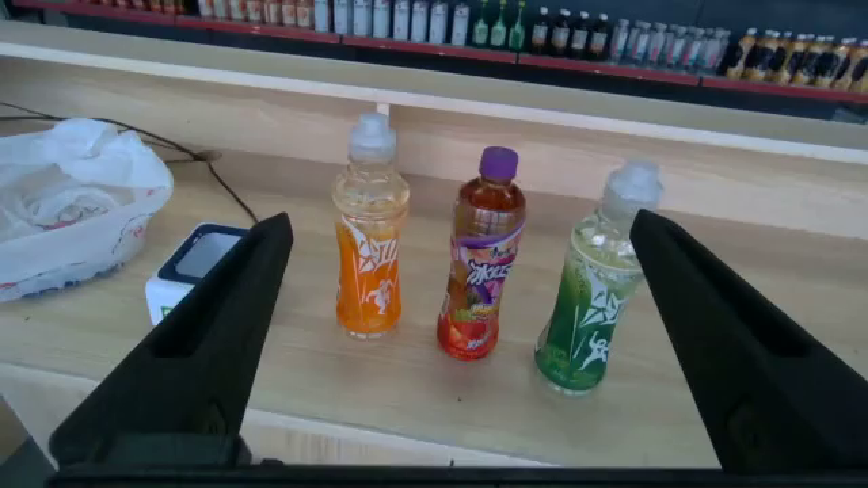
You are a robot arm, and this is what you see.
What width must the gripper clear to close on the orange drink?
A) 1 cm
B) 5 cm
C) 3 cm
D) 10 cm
B) 5 cm
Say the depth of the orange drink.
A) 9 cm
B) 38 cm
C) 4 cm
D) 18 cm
B) 38 cm
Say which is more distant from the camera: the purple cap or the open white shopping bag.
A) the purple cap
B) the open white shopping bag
B) the open white shopping bag
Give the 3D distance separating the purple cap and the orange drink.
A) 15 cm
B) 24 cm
A) 15 cm
